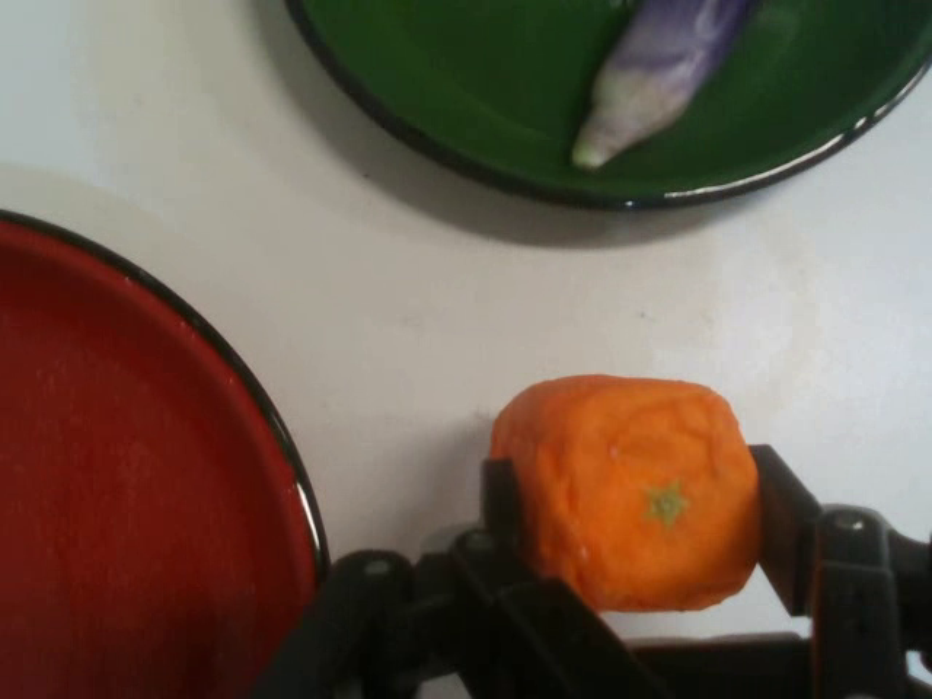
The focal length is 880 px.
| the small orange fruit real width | 4.4 centimetres |
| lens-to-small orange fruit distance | 16.0 centimetres |
